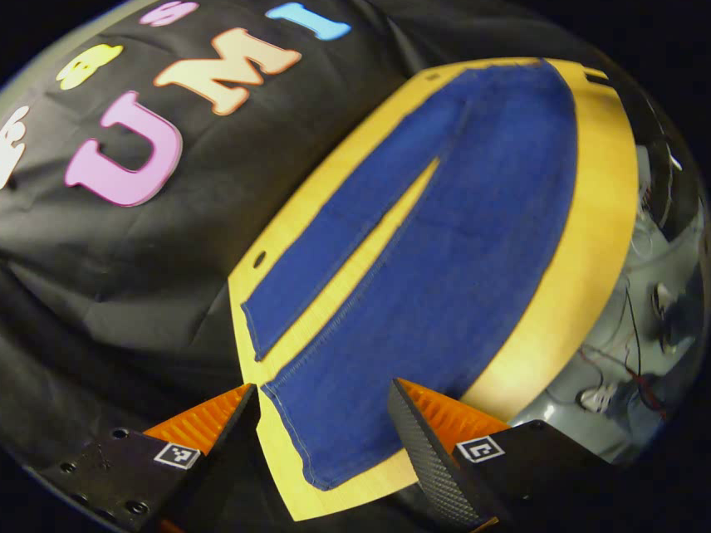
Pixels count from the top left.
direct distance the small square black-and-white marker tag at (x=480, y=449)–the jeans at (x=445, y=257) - 24.6 cm
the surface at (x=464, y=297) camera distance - 24.2 cm
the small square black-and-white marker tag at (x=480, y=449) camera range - 6.0 cm
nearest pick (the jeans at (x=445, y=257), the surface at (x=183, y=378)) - the jeans at (x=445, y=257)
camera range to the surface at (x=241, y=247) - 73.2 cm
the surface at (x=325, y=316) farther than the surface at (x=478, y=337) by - 15.9 cm
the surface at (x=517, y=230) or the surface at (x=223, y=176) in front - the surface at (x=517, y=230)
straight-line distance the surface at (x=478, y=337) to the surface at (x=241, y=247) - 69.9 cm
